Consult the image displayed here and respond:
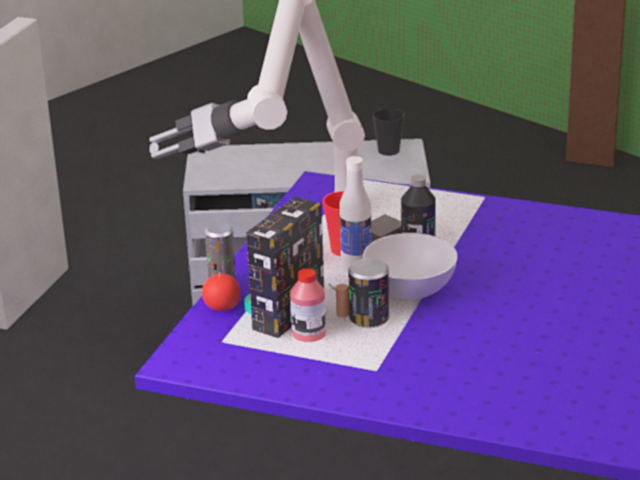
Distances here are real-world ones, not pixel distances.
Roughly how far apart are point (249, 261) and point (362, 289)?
210 millimetres

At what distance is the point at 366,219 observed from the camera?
291.5 centimetres

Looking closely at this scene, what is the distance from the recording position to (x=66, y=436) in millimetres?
4011

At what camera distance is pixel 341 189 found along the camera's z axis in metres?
3.140

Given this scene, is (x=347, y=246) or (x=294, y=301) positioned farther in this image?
(x=347, y=246)

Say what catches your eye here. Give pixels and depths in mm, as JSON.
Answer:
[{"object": "can", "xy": [368, 293], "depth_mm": 2748}, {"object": "bottle", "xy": [418, 208], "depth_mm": 2973}]

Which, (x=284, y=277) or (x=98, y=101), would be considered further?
(x=98, y=101)

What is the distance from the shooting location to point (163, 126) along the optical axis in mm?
5728

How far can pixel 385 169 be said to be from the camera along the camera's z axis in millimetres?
4248

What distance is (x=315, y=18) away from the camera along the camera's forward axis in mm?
2953

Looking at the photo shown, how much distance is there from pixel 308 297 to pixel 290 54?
0.488 m

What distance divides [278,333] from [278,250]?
16.6cm

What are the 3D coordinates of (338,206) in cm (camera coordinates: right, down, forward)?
(3.7, -6.7, 304.1)

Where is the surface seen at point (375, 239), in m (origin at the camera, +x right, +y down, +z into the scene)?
(0.111, -0.001, 3.046)

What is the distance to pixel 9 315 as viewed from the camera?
14.712 ft

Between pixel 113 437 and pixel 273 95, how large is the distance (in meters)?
1.472

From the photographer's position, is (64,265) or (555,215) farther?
(64,265)

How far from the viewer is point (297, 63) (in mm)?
6237
